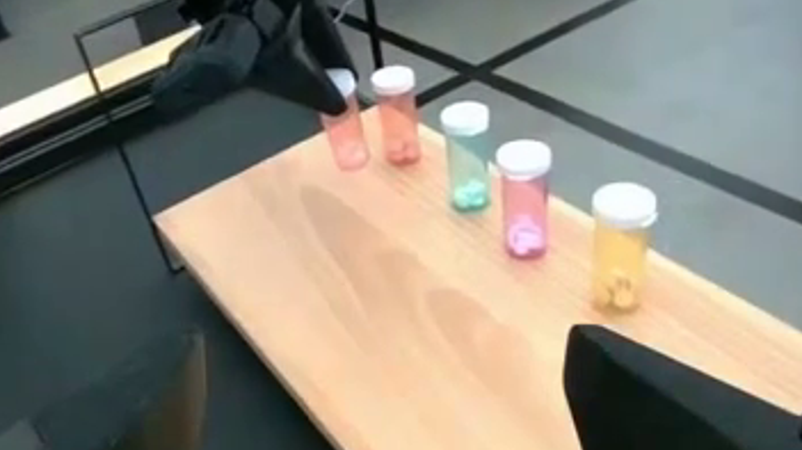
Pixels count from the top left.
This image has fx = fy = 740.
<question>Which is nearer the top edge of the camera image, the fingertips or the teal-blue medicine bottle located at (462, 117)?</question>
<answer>the teal-blue medicine bottle located at (462, 117)</answer>
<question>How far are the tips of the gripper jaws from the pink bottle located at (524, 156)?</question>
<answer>~29.0 cm</answer>
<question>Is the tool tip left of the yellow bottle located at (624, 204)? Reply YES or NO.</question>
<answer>YES</answer>
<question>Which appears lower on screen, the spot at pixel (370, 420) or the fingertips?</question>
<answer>the spot at pixel (370, 420)</answer>
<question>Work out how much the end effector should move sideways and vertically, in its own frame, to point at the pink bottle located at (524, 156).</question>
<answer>9.7 cm to the right, 4.3 cm down</answer>
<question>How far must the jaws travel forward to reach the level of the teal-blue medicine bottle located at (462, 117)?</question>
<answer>~31.9 cm</answer>
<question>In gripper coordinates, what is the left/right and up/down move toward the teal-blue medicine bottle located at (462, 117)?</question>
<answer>7.4 cm to the right, 3.3 cm down</answer>
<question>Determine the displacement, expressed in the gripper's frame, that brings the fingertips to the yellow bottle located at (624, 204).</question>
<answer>13.0 cm to the right, 5.1 cm down, 22.0 cm forward</answer>
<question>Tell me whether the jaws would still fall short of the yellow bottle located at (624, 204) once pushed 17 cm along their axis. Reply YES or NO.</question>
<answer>YES</answer>
